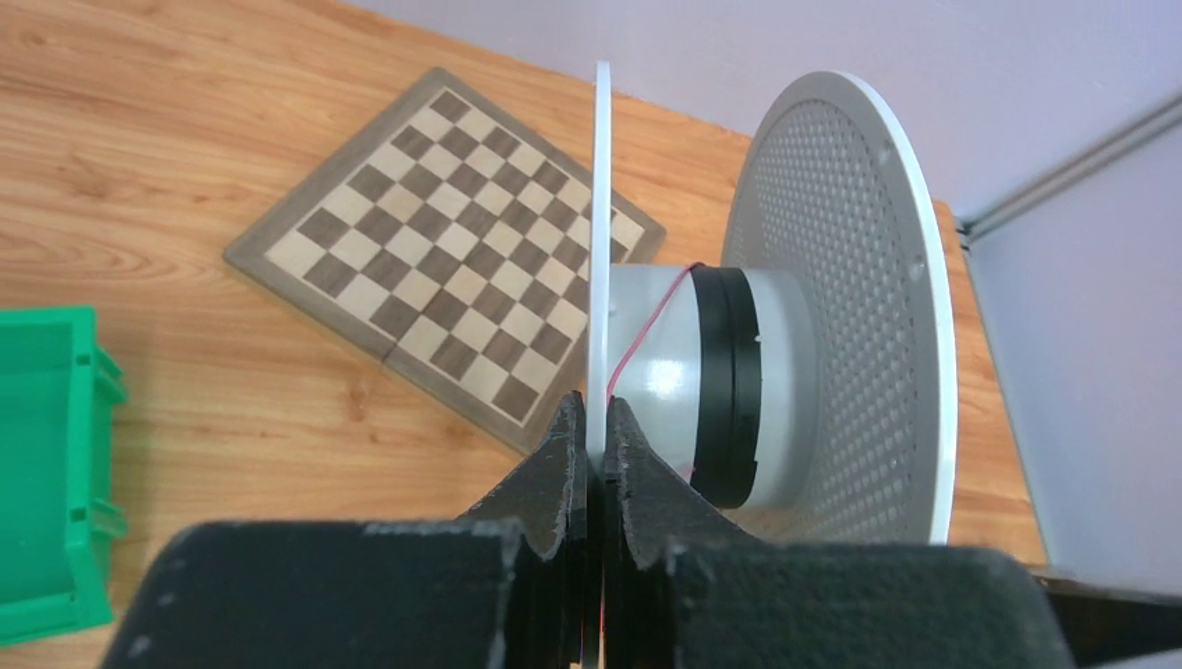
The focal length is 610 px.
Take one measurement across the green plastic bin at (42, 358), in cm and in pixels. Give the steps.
Real size ~ 18.2 cm
Edges: (63, 308), (63, 632)
Apparent size = 632 - 308 = 324 px
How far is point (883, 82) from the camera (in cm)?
70.6
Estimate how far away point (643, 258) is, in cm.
60.5
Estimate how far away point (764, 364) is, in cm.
16.4
